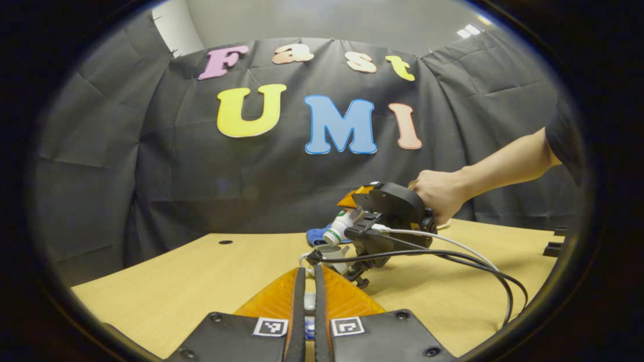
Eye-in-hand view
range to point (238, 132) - 75.6 cm
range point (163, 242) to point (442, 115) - 177.0 cm
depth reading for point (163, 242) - 61.5 cm
